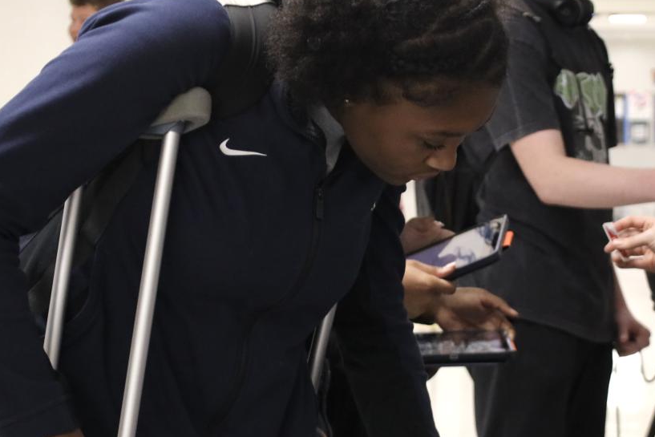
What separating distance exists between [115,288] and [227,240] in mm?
127

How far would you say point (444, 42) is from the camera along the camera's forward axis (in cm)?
151

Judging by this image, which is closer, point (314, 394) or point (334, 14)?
point (334, 14)

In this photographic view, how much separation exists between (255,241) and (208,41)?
21cm

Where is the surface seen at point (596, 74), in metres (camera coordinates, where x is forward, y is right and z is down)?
(3.30, 0.56, -0.30)

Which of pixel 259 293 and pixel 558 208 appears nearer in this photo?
pixel 259 293

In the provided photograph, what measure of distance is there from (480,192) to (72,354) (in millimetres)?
1642

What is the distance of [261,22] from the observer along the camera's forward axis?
162cm

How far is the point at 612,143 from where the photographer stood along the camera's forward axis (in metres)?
3.52

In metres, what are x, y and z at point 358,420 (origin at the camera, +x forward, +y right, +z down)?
(2.62, 0.05, 0.33)

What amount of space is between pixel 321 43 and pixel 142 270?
1.00ft

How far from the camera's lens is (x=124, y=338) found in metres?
1.67

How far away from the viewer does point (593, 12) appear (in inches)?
129

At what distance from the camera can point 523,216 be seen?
3.14m

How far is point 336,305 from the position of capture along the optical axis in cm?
195

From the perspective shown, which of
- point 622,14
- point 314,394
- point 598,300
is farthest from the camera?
point 622,14

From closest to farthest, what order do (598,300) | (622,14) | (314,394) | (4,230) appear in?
(4,230) < (314,394) < (598,300) < (622,14)

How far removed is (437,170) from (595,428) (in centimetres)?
171

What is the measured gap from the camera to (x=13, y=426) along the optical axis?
151cm

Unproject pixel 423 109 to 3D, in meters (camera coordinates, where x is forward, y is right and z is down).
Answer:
(1.55, 0.09, -0.11)

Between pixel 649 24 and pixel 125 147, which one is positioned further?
pixel 649 24

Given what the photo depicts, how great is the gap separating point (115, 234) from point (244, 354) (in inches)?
7.1

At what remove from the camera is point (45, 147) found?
147cm
